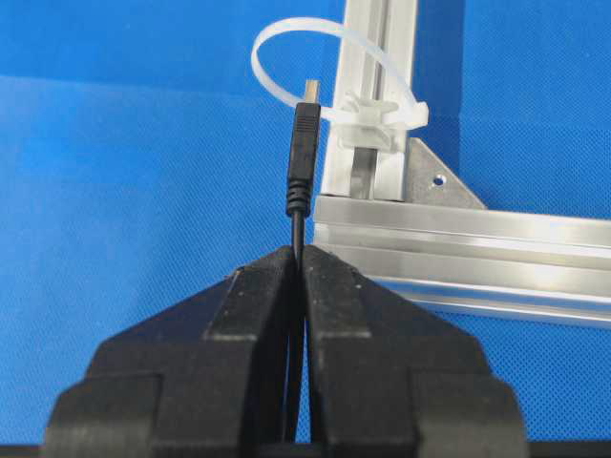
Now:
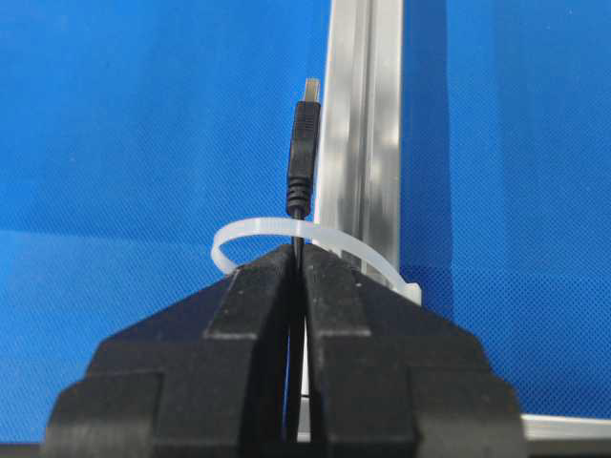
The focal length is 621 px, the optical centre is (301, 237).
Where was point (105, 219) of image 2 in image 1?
[155, 73]
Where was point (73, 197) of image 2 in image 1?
[127, 55]
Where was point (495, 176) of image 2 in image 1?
[504, 41]
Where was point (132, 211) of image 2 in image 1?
[178, 66]
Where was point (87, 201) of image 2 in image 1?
[139, 58]
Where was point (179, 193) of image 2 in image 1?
[221, 52]
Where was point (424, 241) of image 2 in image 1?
[436, 94]
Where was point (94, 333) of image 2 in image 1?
[144, 163]
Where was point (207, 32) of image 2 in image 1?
out of view
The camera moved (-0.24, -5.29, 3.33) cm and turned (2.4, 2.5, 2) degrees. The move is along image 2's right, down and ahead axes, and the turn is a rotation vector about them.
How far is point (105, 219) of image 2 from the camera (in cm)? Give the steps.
Match in image 1: (155, 73)
Lens distortion: small
With the camera's turn undone = (155, 73) rotated by (-2.4, -2.5, -2) degrees = (122, 104)
Parallax in y = 104 − 219 = -115 px
Pixels from centre = 104 − 237 = -133 px
Depth = (focal length × move down − pixels from centre × move ahead) ÷ parallax = (621 × (-5.29) − (-133) × 3.33) ÷ (-115) = (-3285.09 − (-442.89)) ÷ (-115) = -2842.2 ÷ (-115) = 24.7 cm
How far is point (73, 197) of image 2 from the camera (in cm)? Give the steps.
Match in image 1: (127, 55)
Lens distortion: small
With the camera's turn undone = (127, 55) rotated by (-2.4, -2.5, -2) degrees = (94, 87)
Parallax in y = 87 − 197 = -110 px
Pixels from centre = 87 − 237 = -150 px
Depth = (focal length × move down − pixels from centre × move ahead) ÷ parallax = (621 × (-5.29) − (-150) × 3.33) ÷ (-110) = (-3285.09 − (-499.5)) ÷ (-110) = -2785.59 ÷ (-110) = 25.3 cm
